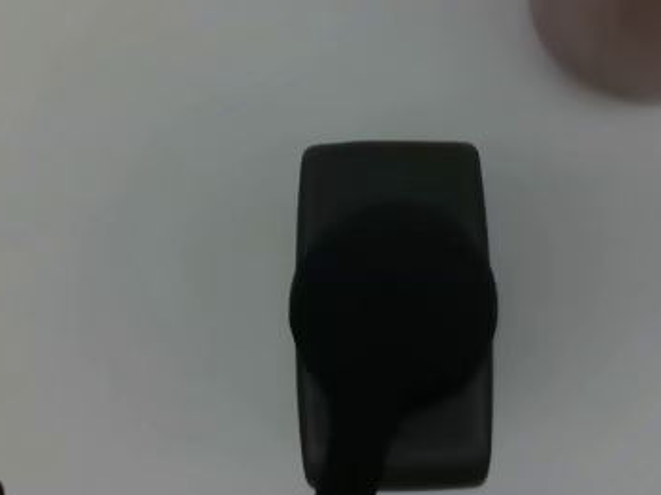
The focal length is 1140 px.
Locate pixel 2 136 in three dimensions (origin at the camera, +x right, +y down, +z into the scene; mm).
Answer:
(-84, -29, 295)

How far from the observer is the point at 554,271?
290 mm

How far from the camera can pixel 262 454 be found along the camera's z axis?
0.938 feet

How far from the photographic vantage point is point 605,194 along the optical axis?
29.2cm

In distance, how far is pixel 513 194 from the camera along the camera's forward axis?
29.2 centimetres

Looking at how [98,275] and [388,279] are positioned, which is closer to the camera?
[388,279]

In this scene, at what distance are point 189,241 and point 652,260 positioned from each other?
0.118 meters

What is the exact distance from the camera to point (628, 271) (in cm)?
29.0

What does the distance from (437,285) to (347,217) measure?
0.054 ft

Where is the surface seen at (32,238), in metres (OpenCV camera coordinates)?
(-0.076, -0.002, 0.292)

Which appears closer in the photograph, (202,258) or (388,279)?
(388,279)

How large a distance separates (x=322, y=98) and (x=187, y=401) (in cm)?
8.5

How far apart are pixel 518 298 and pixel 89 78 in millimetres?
124

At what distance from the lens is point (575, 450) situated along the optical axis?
285mm

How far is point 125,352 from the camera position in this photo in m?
0.289

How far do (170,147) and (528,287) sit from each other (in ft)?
0.323

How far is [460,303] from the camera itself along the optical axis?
0.162m

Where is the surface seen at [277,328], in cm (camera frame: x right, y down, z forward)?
(-1.3, 2.1, 28.9)

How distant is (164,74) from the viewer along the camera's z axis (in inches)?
11.67

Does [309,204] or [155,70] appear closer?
[309,204]
